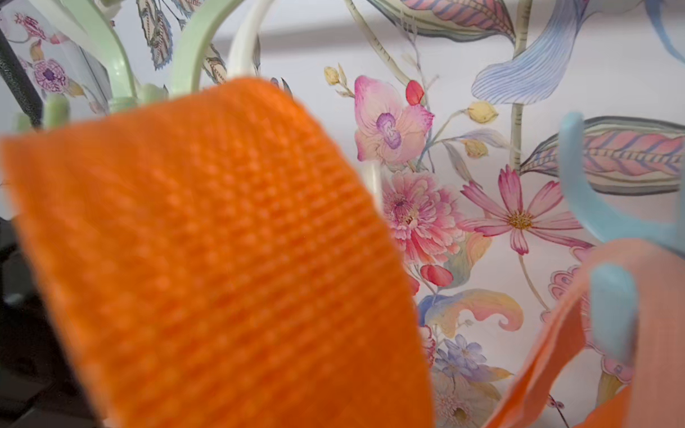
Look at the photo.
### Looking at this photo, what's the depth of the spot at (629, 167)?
approximately 23.6 centimetres

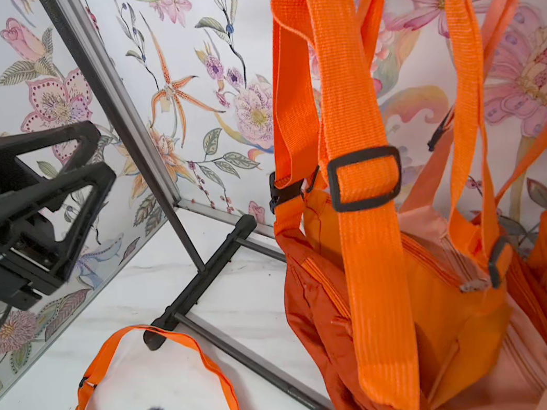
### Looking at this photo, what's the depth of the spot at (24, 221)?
approximately 19.5 centimetres

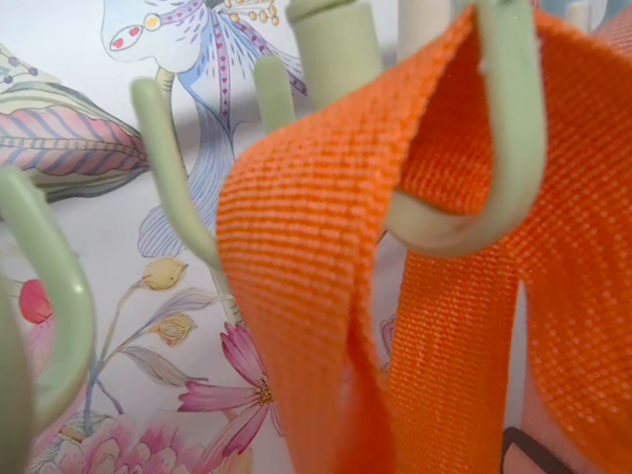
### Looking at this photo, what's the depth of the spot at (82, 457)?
approximately 24.5 centimetres

